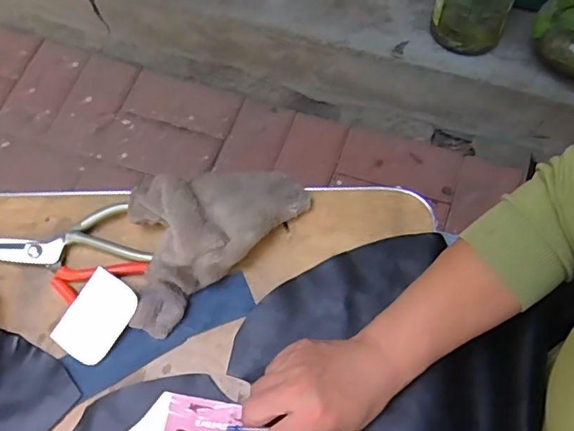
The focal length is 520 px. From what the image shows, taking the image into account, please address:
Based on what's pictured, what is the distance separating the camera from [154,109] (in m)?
1.23

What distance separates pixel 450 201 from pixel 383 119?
251mm

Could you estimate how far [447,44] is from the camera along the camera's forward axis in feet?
3.29

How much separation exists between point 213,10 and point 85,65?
34.9 centimetres

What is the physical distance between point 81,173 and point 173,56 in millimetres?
354

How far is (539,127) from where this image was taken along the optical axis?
3.290 ft

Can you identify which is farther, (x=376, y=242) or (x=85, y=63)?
(x=85, y=63)

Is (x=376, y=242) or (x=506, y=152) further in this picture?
(x=506, y=152)

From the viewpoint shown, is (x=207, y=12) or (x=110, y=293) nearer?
(x=110, y=293)

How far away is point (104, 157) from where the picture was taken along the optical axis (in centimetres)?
117.7

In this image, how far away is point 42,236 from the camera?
0.51 m

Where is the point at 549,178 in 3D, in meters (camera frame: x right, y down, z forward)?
(0.191, -0.027, 0.362)

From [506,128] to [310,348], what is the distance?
32.71 inches

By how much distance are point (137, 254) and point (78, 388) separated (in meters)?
0.12

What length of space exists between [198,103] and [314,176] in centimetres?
32.3

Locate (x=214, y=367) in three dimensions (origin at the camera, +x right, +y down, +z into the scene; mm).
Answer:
(-59, 126, 435)

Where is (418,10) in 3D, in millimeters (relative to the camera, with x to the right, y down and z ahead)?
(274, -424, 1070)

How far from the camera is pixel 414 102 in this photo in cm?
108.7

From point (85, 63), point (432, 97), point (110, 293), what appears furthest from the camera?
point (85, 63)

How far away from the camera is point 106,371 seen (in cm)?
44.2

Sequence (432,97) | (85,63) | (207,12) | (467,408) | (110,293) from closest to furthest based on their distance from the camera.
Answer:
(467,408) → (110,293) → (432,97) → (207,12) → (85,63)

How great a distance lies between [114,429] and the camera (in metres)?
0.42

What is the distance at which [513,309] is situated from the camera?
383 millimetres
